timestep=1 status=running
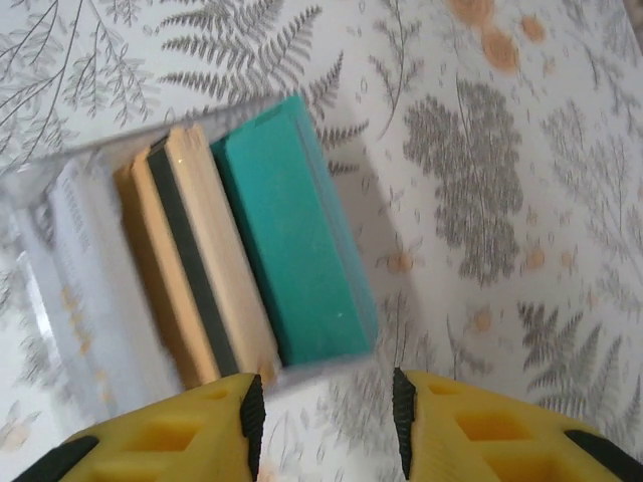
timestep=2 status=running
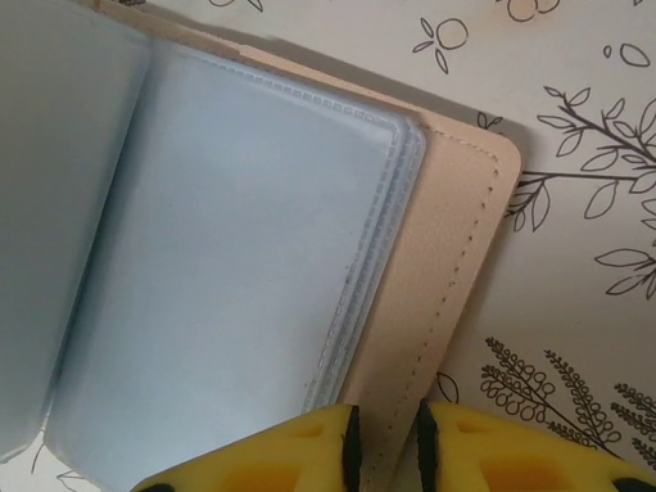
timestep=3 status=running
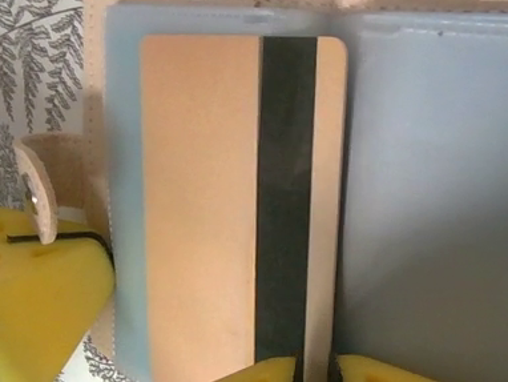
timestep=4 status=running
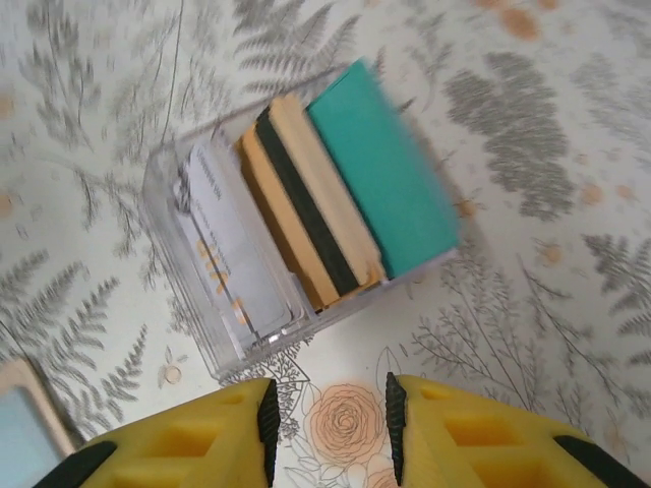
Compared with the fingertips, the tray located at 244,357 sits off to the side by 40 millimetres to the left.
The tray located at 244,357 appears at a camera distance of 187 millimetres.
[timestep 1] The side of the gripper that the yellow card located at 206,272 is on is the left.
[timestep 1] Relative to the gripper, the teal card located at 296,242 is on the left.
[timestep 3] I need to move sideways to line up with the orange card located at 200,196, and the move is 23 millimetres to the left.
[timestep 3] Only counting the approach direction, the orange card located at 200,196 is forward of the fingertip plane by 26 millimetres.
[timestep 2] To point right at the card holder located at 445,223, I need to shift 10 millimetres to the right and 36 millimetres up.
